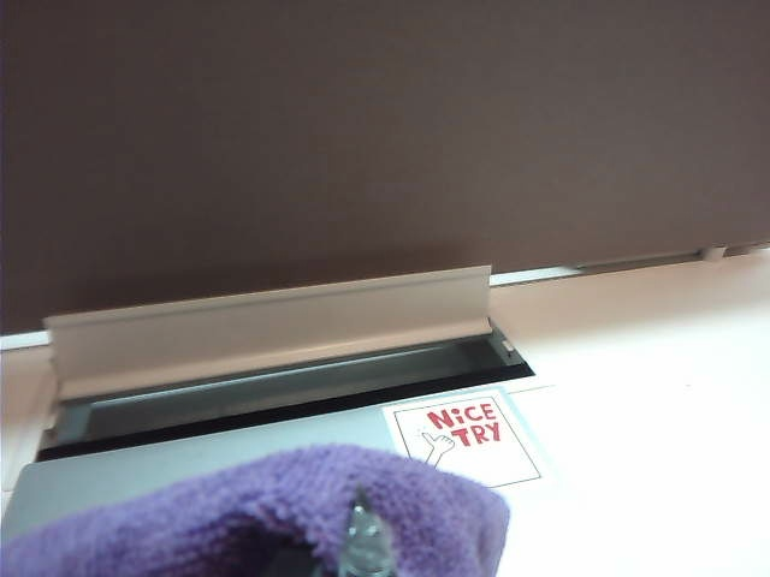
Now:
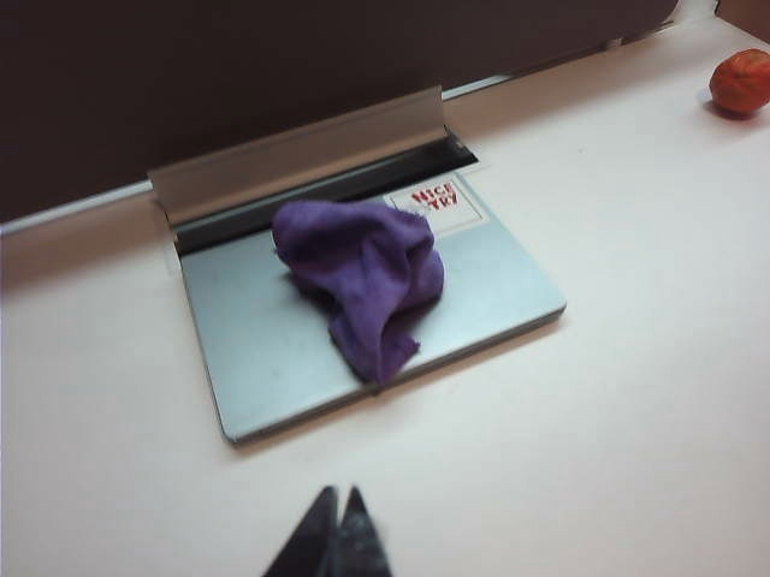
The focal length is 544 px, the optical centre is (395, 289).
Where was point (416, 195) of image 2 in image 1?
[436, 415]
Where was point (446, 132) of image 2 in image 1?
[490, 327]
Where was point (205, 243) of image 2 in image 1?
[86, 440]
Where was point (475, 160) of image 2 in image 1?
[531, 373]
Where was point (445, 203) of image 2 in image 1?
[481, 438]
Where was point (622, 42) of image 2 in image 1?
[725, 253]
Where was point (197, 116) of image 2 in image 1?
[141, 252]
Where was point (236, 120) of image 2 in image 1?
[198, 267]
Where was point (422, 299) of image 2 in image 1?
out of view
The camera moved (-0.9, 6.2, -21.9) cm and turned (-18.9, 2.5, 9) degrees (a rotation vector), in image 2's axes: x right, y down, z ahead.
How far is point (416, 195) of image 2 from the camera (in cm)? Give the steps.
Same point in image 1: (436, 415)
Lens distortion: small
With the camera's turn undone = (436, 415) rotated by (18.9, -2.5, -9) degrees = (416, 228)
Disparity in y = 228 - 195 = 33 px
Pixels from centre = 228 - 289 = -61 px
Depth = (focal length · move down - pixels from centre · move ahead) / disparity = (544 · 6.2 - (-61) · (-21.9)) / 33 = (3372.8 - 1335.9) / 33 = 2036.9 / 33 = 61.7 cm
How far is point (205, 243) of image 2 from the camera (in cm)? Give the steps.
Same point in image 1: (86, 440)
Lens distortion: small
With the camera's turn undone = (86, 440) rotated by (18.9, -2.5, -9) degrees = (83, 306)
Disparity in x = 83 - 205 = -122 px
Pixels from centre = 83 - 395 = -312 px
Depth = (focal length · move right - pixels from centre · move ahead) / disparity = (544 · (-0.9) - (-312) · (-21.9)) / (-122) = (-489.6 - 6832.8) / (-122) = -7322.4 / (-122) = 60.0 cm
